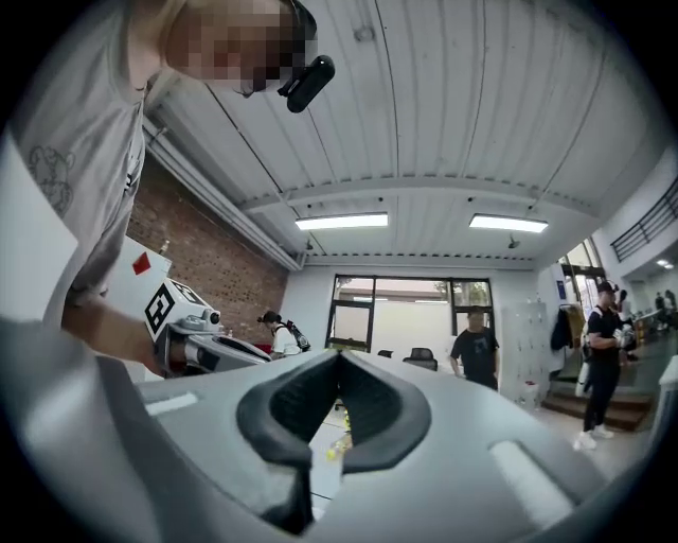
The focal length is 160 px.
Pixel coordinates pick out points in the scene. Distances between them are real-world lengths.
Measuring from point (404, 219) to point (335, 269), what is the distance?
6.475 feet

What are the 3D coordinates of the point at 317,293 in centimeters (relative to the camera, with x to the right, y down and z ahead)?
(-54.0, 51.6, 355.8)

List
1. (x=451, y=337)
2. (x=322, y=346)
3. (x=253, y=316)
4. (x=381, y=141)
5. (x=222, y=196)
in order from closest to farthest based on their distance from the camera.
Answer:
(x=381, y=141) → (x=222, y=196) → (x=451, y=337) → (x=253, y=316) → (x=322, y=346)

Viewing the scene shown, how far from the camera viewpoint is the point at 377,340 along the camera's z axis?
3.071 meters

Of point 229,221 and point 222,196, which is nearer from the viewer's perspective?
point 222,196

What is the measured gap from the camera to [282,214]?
245.0cm

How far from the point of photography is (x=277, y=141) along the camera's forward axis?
1337 millimetres

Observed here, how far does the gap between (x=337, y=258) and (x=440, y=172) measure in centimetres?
257.9

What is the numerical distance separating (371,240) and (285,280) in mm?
2233

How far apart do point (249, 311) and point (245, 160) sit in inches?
94.77

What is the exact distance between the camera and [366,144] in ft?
4.330

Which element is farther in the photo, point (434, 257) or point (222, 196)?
point (434, 257)

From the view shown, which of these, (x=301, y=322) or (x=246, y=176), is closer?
(x=246, y=176)

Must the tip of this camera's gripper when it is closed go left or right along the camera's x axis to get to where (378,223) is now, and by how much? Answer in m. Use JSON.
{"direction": "right", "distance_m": 0.458}

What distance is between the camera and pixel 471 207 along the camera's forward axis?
171.5 cm

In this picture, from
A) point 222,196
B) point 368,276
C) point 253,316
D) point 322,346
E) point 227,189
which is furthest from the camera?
point 368,276

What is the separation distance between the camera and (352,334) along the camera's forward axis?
3249 mm

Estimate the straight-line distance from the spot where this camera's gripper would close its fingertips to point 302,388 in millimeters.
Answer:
35

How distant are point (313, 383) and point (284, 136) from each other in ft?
6.378

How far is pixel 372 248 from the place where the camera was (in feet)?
10.297

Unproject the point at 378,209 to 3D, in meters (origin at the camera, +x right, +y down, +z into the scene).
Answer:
(0.525, -0.853, 2.125)

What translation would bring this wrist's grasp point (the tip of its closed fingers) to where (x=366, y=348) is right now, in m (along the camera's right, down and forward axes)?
(0.513, 1.538, 2.945)

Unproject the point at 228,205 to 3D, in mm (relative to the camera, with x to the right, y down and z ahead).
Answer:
(-1477, -854, 1754)

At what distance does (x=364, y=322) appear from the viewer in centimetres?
328.0

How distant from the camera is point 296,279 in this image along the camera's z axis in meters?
3.792

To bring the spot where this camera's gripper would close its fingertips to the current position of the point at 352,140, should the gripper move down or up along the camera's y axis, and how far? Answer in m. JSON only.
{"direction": "up", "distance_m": 1.311}

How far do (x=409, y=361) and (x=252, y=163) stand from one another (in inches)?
128.68
